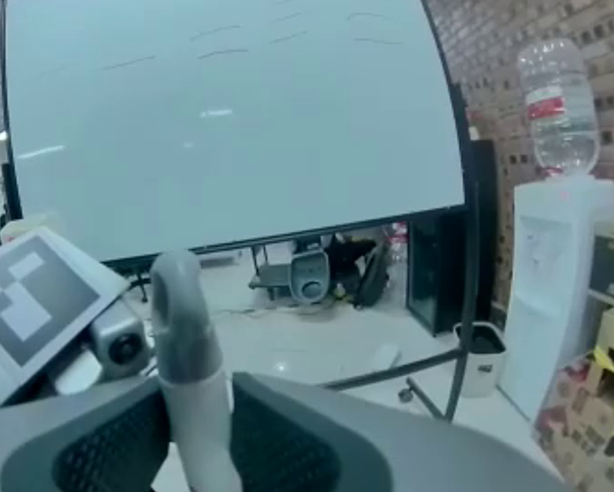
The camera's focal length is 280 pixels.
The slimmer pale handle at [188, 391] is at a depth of 8 centimeters.
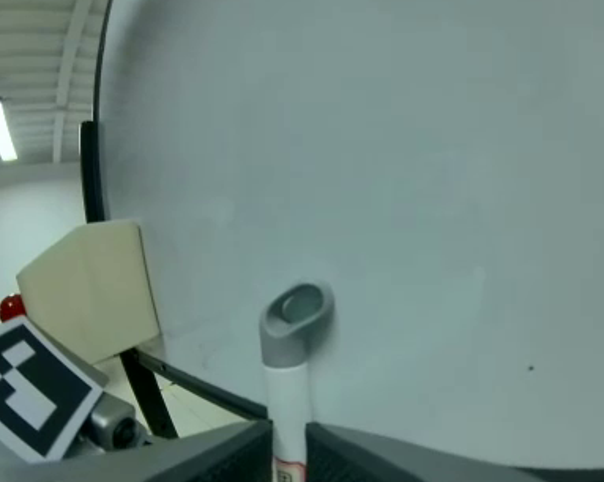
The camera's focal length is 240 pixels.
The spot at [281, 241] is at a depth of 10 centimeters.
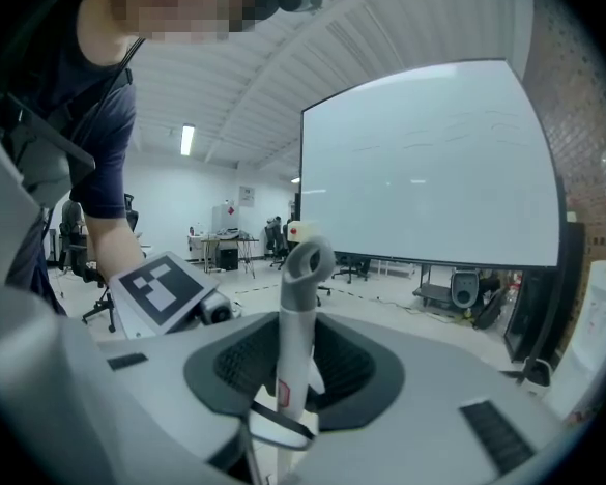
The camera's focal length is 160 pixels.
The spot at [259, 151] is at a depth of 344 centimeters.
